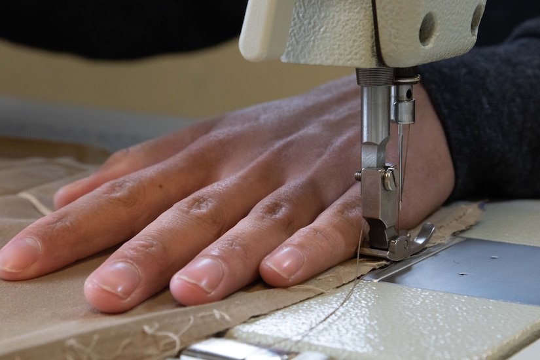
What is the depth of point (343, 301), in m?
0.54
